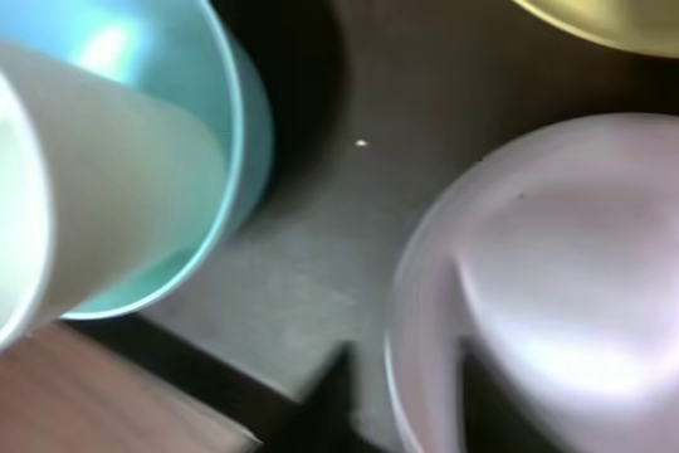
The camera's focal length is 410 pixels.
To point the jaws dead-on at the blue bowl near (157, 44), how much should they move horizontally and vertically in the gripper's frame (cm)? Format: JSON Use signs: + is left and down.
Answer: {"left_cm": 9, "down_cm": -7}
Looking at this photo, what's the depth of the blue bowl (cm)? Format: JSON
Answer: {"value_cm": 16}
